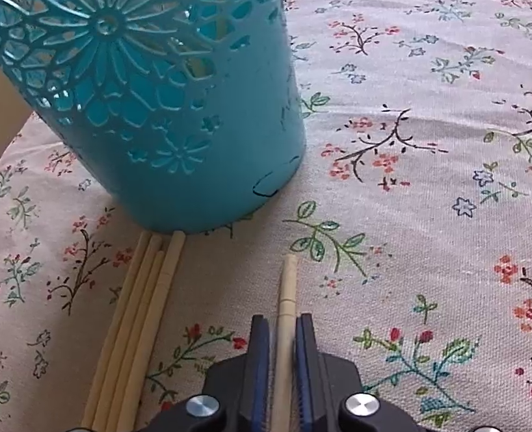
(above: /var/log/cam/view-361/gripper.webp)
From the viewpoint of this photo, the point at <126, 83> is 4.3 inches away.
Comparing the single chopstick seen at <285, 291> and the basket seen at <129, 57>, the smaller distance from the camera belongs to the basket.
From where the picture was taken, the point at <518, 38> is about 8.0 inches away.
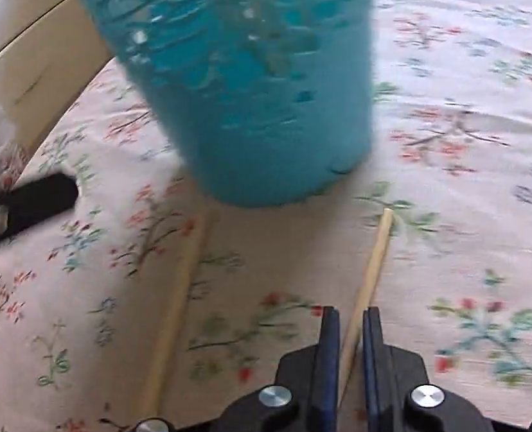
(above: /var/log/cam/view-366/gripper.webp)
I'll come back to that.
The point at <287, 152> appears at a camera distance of 6.0 inches.
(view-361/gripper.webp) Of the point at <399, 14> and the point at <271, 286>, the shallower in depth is the point at <271, 286>.
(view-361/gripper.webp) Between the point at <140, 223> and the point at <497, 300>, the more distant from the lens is the point at <140, 223>.
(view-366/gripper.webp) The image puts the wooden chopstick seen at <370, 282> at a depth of 5.4 inches.
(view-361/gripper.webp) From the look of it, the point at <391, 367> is 4.4 inches from the camera.
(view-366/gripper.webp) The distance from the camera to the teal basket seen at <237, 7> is 4.0 inches.
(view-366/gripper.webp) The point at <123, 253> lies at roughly 7.2 inches from the camera.
